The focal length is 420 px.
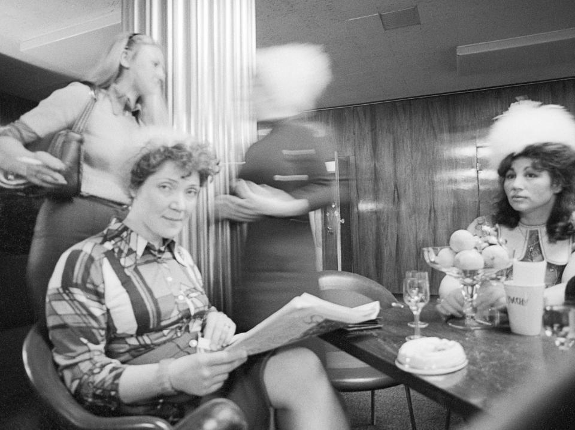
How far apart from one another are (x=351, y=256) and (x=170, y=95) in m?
4.12

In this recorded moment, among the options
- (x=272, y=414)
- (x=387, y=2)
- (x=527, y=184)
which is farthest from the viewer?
(x=387, y=2)

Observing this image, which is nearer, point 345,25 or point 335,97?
point 345,25

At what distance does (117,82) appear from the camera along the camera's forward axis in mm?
738

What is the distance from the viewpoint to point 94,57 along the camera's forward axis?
0.73 m

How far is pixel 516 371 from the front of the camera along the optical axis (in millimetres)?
805

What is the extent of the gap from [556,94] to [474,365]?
4.48 meters

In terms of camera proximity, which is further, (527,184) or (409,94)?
(409,94)

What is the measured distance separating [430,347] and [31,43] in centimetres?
91

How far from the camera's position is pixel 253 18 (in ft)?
3.31

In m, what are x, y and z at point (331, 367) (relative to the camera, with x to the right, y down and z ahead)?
(0.12, 0.40, 1.12)

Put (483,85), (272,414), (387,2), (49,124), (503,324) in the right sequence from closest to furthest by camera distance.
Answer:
(49,124)
(272,414)
(503,324)
(387,2)
(483,85)

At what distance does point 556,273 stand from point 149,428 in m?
1.33

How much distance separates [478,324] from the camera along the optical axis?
1.21m

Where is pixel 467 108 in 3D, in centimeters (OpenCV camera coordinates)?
(194, -115, 458)

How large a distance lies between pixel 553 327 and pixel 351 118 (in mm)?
4334

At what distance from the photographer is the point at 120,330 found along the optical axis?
674 mm

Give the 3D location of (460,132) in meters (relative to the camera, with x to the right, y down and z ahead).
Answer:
(1.88, -0.90, 4.61)

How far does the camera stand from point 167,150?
0.74 m

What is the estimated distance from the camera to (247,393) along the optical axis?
2.68 feet

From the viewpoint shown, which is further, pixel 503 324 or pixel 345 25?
pixel 345 25

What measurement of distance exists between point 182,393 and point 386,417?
1633 mm

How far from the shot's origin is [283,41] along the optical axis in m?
2.86
